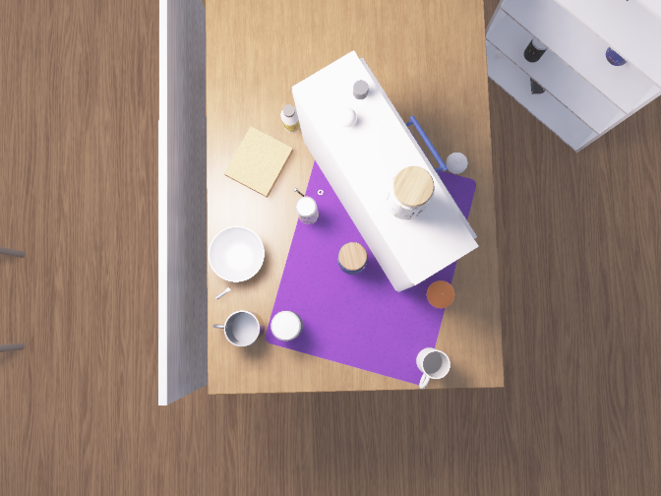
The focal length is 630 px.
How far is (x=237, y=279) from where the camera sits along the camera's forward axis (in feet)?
5.412

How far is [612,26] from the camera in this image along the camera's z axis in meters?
1.936

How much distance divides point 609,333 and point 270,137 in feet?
5.504

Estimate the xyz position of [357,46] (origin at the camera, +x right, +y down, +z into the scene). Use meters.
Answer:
(0.075, -0.556, 1.755)

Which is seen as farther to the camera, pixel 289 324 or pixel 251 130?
pixel 251 130

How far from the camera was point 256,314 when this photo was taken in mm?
1647

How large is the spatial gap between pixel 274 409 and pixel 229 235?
3.653ft

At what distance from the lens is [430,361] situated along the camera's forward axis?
5.435ft

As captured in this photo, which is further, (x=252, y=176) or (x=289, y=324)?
(x=252, y=176)

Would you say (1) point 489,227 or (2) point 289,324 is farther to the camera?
(1) point 489,227

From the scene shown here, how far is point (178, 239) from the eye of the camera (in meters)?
1.714

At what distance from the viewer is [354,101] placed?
132.4 centimetres

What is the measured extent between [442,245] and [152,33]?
198.1 centimetres

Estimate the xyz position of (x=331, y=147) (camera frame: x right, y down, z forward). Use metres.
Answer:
(0.003, -0.209, 1.315)

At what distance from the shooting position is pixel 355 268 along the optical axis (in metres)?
1.550

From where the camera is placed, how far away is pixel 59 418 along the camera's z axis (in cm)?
257.5

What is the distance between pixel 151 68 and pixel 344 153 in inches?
67.52
